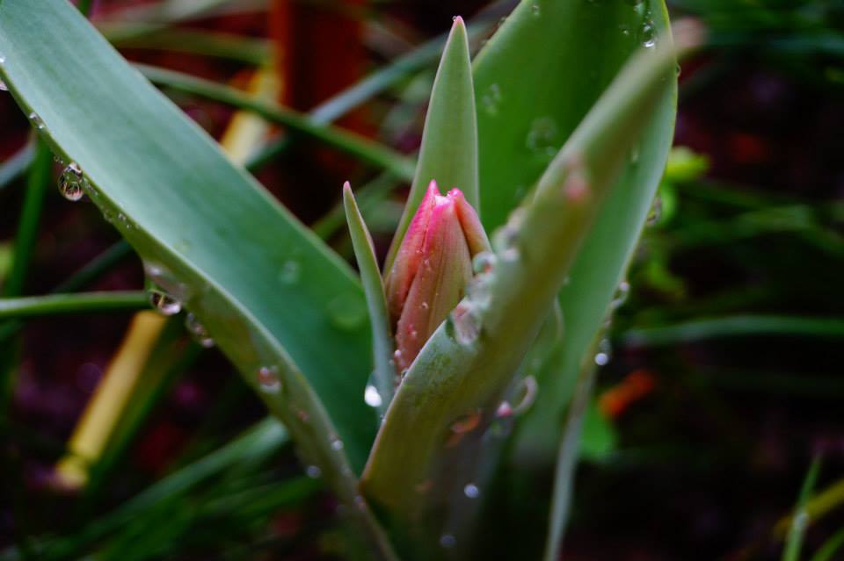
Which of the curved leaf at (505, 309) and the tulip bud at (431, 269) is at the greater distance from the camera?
tulip bud
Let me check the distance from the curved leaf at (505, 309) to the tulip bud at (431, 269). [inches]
1.2
